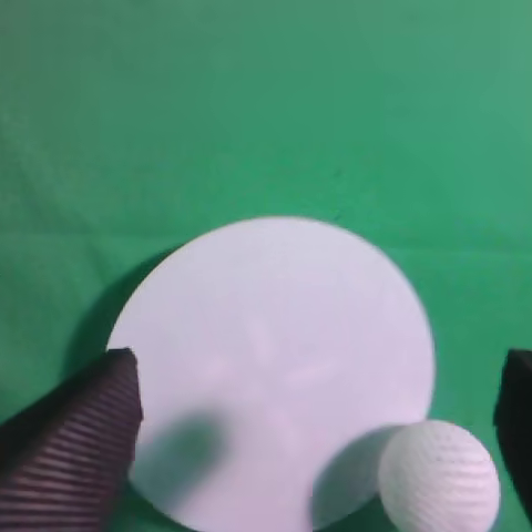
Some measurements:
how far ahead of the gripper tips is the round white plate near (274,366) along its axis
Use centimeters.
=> 7 cm
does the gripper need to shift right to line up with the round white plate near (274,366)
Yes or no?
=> no
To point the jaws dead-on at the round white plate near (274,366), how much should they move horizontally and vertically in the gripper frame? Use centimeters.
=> 2 cm to the left / 4 cm down
